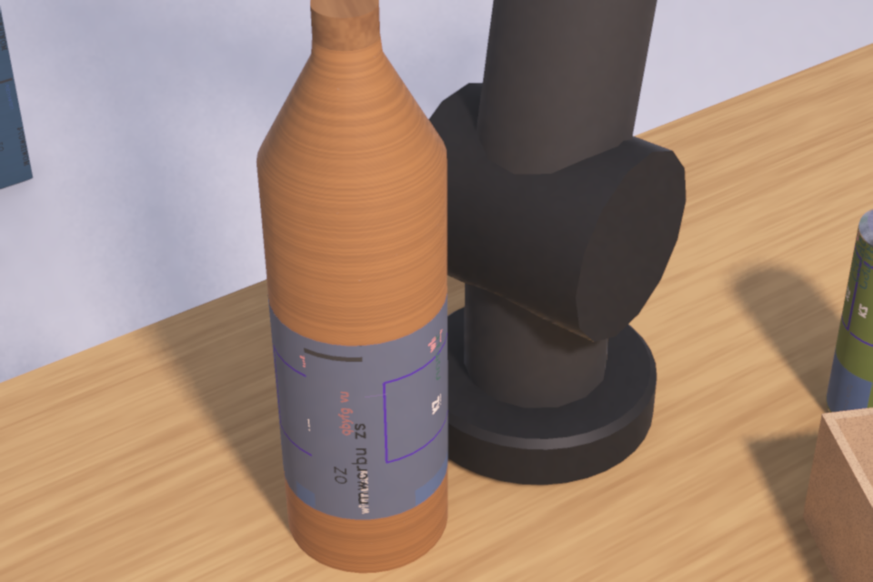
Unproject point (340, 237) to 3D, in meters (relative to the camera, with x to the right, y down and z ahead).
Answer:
(-0.043, -0.024, 0.708)

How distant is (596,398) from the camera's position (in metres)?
0.897

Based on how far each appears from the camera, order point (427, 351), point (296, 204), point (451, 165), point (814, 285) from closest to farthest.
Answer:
1. point (296, 204)
2. point (427, 351)
3. point (451, 165)
4. point (814, 285)

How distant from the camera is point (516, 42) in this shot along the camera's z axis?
783 millimetres

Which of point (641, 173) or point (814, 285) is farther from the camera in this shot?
point (814, 285)

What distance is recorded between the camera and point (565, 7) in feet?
2.504

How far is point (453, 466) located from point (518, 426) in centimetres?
5.1

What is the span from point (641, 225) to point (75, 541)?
1.143 feet

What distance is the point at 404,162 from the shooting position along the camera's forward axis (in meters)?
0.704

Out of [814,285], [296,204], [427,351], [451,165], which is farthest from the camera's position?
[814,285]

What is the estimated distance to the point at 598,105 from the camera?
0.788 metres

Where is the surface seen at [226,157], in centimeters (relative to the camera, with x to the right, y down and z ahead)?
(-31.6, -20.1, 239.3)

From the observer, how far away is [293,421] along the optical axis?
795mm

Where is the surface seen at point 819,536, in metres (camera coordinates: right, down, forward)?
(0.205, 0.131, 0.848)

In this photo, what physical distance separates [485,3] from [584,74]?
2.050 meters

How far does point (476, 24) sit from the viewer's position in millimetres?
2727

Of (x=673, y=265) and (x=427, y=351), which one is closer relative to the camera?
(x=427, y=351)

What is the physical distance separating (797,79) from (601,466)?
1.600 feet

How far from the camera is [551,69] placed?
0.779m

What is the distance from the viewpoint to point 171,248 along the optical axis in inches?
86.87

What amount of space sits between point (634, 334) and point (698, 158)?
26.1cm

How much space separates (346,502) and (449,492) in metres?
0.095

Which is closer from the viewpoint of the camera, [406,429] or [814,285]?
[406,429]
